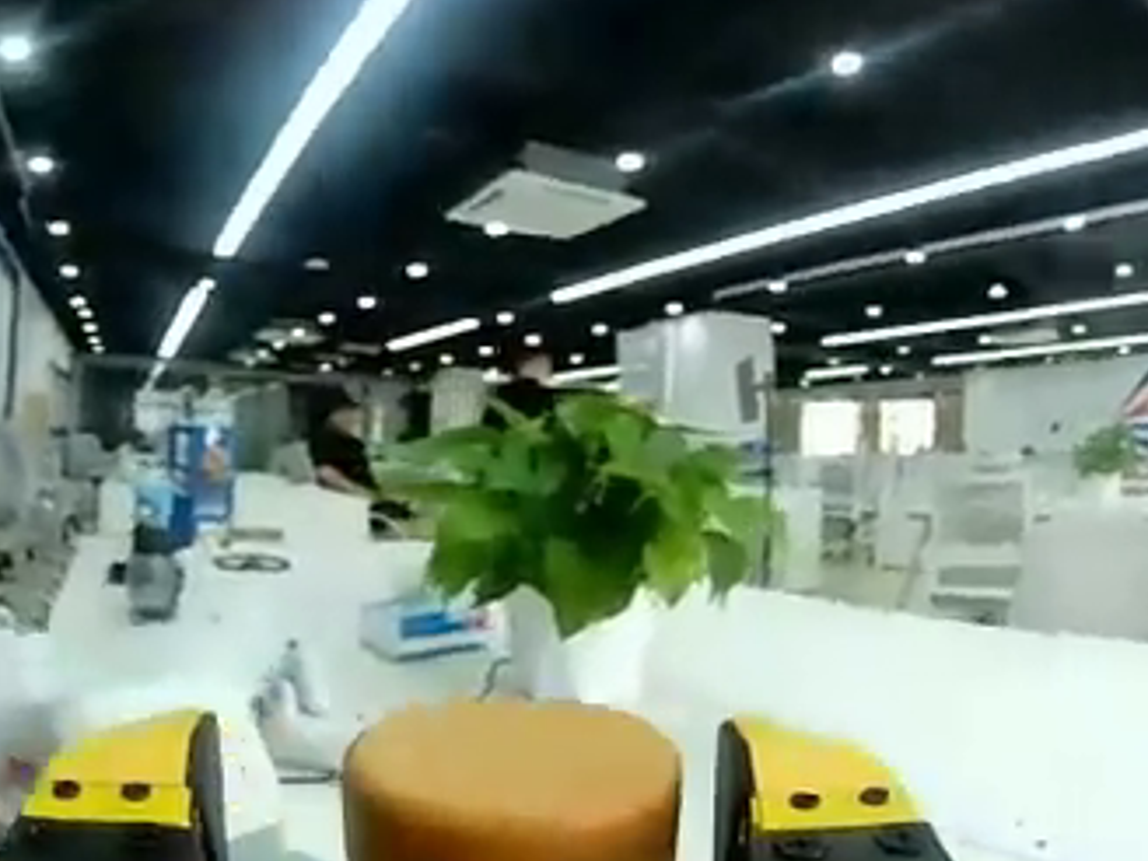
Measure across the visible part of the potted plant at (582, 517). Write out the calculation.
True size ≈ 23.3 cm
Endpoints: (488, 599), (681, 432)
Apparent size = √((681 − 488)² + (599 − 432)²) = 255 px
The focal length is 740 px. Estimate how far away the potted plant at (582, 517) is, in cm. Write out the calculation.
Depth = focal length × true size ÷ apparent size = 740 × 23.3 ÷ 255 = 67.6 cm
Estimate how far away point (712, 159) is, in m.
3.783
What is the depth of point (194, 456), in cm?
151.9
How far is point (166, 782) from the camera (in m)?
0.073
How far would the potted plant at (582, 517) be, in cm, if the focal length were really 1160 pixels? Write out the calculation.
Depth = focal length × true size ÷ apparent size = 1160 × 23.3 ÷ 255 = 106.0 cm
